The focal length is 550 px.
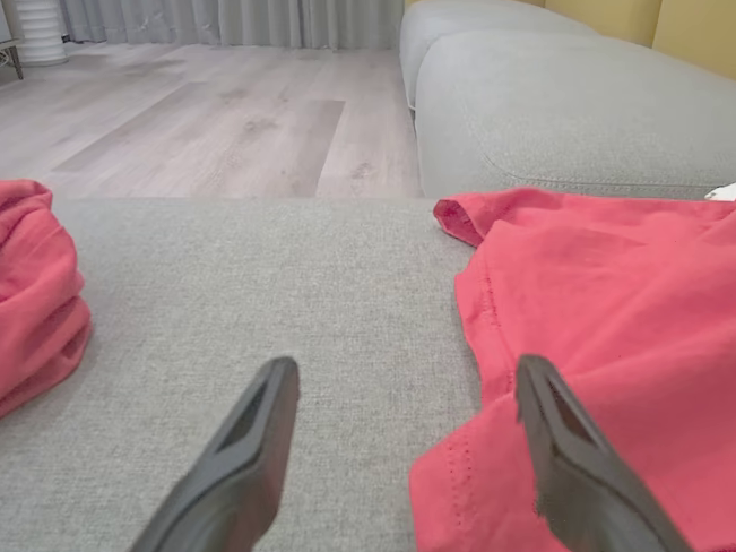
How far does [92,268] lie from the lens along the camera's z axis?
1.000 ft

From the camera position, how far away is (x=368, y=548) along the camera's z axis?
15.4cm

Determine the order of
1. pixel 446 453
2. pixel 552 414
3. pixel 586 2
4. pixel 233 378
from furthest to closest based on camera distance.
pixel 586 2 → pixel 233 378 → pixel 446 453 → pixel 552 414

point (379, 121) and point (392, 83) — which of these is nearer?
point (379, 121)

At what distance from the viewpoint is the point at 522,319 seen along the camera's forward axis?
0.763ft

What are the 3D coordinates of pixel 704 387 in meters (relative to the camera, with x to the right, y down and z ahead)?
(0.116, 0.038, 0.179)

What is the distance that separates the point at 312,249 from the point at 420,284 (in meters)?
0.07

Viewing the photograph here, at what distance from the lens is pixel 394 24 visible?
345.2cm

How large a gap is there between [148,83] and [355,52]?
4.234 feet

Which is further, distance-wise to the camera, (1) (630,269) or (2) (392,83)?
(2) (392,83)

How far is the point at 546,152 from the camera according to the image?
1.969 ft

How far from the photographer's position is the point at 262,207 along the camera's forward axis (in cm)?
39.3

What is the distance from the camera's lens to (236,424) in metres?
0.09

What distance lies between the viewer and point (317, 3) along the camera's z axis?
341.9 cm

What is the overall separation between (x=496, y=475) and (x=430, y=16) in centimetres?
203.1

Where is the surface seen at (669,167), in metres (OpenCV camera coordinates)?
(0.317, -0.114, 0.570)

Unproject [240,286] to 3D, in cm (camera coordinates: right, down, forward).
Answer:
(-6.2, 0.6, 28.0)

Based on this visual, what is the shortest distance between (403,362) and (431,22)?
5.956 ft

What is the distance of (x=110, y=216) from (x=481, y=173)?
395mm

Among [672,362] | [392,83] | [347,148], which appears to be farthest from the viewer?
[392,83]

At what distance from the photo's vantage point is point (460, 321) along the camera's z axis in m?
0.25

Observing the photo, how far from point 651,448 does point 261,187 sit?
1.37 m

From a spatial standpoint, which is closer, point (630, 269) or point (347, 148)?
point (630, 269)
